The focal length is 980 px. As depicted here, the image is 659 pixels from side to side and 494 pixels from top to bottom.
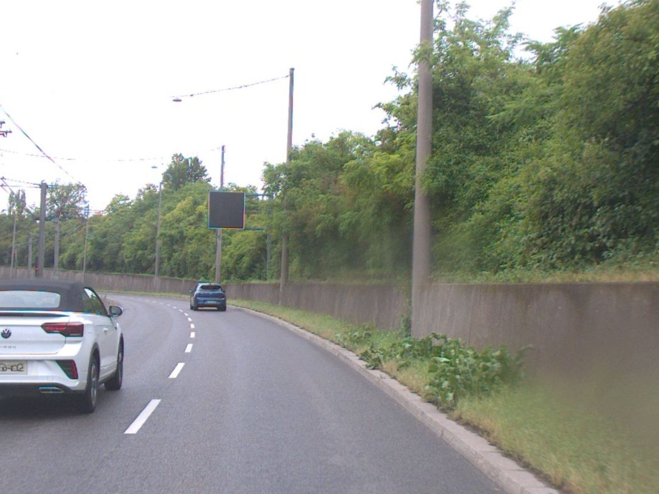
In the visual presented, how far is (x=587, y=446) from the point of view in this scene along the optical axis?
7707 millimetres

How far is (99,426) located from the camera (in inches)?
406

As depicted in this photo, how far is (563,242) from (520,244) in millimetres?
2339

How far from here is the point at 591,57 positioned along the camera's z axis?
1152 cm

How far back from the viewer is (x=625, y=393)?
909 centimetres

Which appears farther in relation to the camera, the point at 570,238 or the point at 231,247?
the point at 231,247

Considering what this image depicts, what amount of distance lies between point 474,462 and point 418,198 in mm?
12892

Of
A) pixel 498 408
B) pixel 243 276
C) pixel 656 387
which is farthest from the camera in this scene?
pixel 243 276

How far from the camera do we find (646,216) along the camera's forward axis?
1264 centimetres

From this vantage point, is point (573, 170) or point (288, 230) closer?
point (573, 170)

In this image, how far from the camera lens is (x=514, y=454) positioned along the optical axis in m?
8.50

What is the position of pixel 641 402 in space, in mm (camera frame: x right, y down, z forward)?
(2771, 1323, 8763)

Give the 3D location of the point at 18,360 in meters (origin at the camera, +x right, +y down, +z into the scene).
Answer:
(-3.23, 1.12, 10.07)

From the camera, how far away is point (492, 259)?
61.8 feet

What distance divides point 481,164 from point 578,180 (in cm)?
570

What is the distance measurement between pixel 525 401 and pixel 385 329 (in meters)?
13.3

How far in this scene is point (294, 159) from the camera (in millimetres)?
48815

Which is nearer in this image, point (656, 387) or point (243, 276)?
point (656, 387)

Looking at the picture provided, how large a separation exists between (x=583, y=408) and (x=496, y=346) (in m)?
2.37

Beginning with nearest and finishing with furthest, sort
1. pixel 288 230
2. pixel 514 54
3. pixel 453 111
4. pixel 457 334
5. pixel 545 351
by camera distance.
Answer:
1. pixel 545 351
2. pixel 457 334
3. pixel 453 111
4. pixel 514 54
5. pixel 288 230

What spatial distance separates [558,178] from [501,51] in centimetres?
642

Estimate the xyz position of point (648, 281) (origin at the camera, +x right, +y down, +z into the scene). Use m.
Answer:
(2.99, 0.31, 9.25)

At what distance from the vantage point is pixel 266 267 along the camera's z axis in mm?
67712
